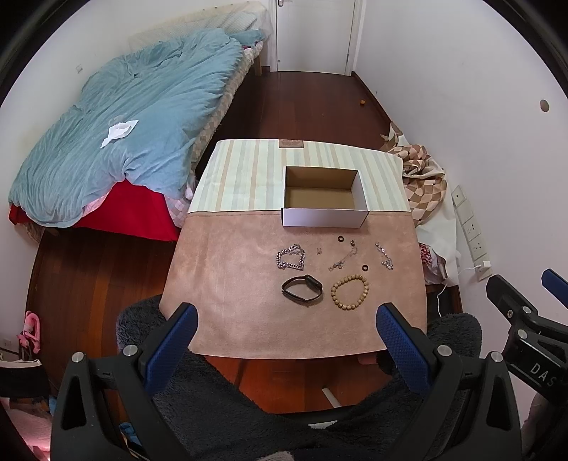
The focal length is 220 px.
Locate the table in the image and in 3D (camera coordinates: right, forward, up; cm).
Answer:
(249,319), at (-6.9, 38.8, -14.9)

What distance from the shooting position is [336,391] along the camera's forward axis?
2.180 feet

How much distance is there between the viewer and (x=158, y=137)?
45.5cm

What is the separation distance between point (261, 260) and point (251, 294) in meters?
0.073

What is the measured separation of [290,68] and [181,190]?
2.295 m

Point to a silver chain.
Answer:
[290, 257]

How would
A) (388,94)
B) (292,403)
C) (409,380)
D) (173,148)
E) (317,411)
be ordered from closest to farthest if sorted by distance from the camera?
(409,380)
(317,411)
(173,148)
(292,403)
(388,94)

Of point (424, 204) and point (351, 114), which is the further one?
point (351, 114)

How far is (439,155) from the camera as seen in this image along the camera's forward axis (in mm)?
869

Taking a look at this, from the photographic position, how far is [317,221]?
1.507ft

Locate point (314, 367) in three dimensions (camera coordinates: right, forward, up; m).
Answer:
(0.108, 0.713, -0.475)

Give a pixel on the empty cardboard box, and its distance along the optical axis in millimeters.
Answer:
(324, 197), 516 millimeters

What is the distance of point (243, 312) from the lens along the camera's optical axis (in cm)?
39.3

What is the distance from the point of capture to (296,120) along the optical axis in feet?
4.634

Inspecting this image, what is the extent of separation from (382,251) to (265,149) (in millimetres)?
428

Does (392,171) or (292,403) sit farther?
(292,403)

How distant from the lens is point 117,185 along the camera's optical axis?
19.99 inches

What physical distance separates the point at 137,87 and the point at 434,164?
64.91 inches

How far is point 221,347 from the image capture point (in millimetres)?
360

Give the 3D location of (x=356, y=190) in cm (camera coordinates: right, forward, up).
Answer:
(16.8, 48.4, 11.7)
